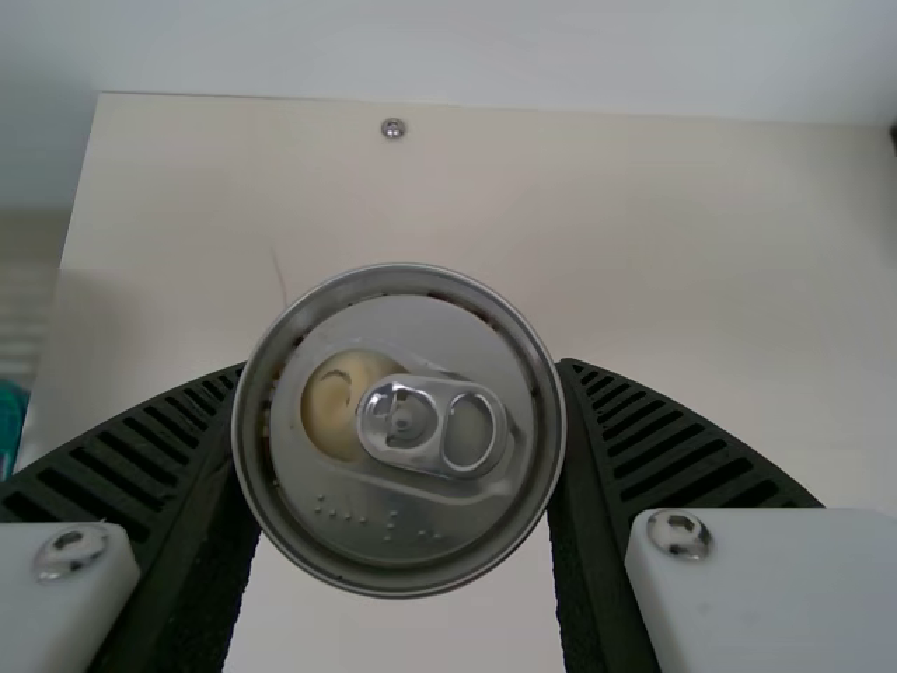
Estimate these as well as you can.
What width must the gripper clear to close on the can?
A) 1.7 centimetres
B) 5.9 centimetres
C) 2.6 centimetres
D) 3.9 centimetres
B)
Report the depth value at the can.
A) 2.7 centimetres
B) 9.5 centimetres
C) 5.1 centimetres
B)
